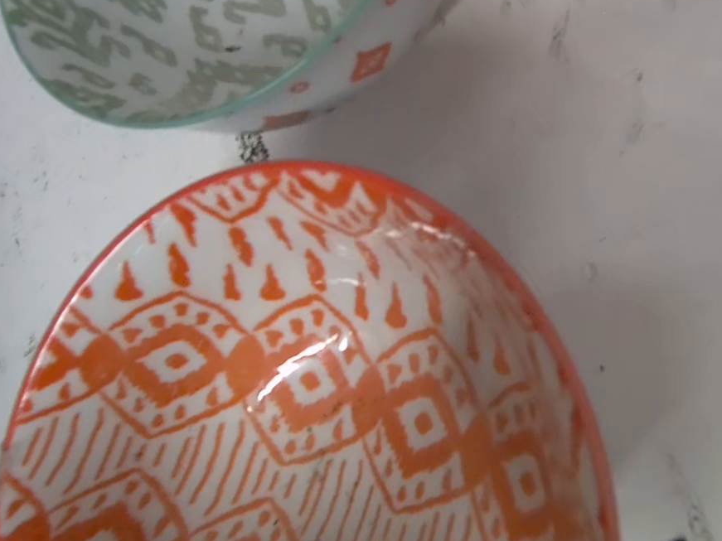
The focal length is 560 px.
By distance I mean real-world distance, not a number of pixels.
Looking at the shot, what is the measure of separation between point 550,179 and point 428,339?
48 millimetres

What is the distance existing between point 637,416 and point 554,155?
0.06 meters

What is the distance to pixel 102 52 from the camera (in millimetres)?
154

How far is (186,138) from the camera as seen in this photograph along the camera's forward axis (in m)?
0.20

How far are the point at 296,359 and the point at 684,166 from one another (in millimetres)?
103

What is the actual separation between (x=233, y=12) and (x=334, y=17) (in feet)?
0.10

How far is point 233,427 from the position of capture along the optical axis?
146mm

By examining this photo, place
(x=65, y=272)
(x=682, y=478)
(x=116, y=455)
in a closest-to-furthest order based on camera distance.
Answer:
(x=682, y=478)
(x=116, y=455)
(x=65, y=272)

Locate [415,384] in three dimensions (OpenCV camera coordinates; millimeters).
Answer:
(14, 25, 133)

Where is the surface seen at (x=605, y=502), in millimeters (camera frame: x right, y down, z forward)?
(33, 29, 70)

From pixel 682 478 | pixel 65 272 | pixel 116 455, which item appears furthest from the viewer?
pixel 65 272

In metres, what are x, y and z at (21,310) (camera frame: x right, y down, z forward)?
(-0.110, 0.012, 0.225)

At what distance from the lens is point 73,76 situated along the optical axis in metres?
0.14

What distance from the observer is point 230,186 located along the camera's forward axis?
111mm

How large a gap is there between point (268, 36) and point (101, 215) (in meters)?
0.08

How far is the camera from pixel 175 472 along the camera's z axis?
0.464ft

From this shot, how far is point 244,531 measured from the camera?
0.466 ft

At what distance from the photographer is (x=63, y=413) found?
13.0cm

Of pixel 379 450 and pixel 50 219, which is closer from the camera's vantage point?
pixel 379 450

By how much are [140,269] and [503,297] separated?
0.07 metres

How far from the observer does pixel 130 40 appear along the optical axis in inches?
6.44

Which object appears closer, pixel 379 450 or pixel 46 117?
pixel 379 450
